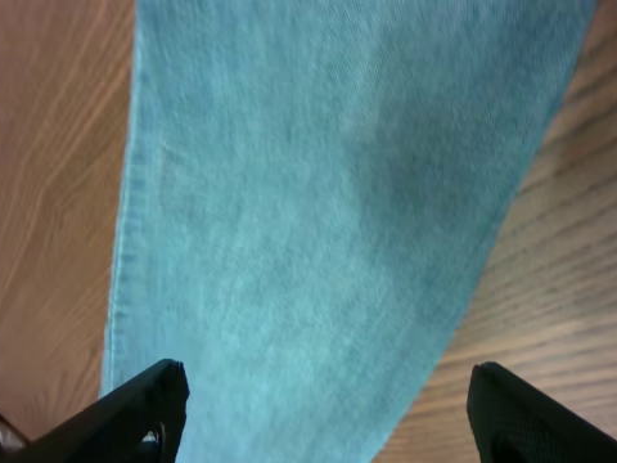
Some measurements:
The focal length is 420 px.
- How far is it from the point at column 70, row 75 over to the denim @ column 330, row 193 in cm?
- My estimate is 16.1 cm.
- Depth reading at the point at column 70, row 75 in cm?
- It's 23.2 cm away.
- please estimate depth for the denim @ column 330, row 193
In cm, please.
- That's 19.1 cm.
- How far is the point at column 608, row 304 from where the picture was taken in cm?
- Somewhere near 15.7 cm.
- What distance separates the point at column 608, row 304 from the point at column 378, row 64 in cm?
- About 12.9 cm apart.
